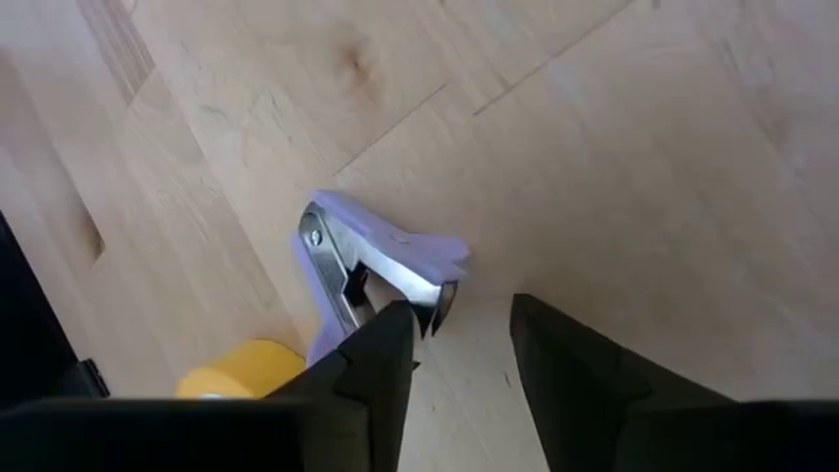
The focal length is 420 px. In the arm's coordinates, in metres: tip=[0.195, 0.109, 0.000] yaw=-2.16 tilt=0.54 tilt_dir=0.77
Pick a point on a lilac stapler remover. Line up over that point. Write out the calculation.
Lilac stapler remover: at (374, 262)
Spot straight below the gripper: (461, 309)
Error right in the image ≈ -0.023 m
Error up in the image ≈ 0.010 m
Image right, in the arm's axes = (cos(yaw), sin(yaw)) = (cos(-2.16), sin(-2.16)) = (-0.556, -0.831)
Image up, in the arm's axes = (-sin(yaw), cos(yaw)) = (0.831, -0.556)
Move = error right × image right + error up × image up = -0.023 × (-0.556, -0.831) + 0.010 × (0.831, -0.556) = (0.021, 0.014) m
Goal = tip + move = (0.195, 0.109) + (0.021, 0.014) = (0.216, 0.123) m
Distance to move = √(0.021² + 0.014²) = 0.025 m
Lined up before the move (within 0.02 m)? 0.025 ≥ 0.02, so no
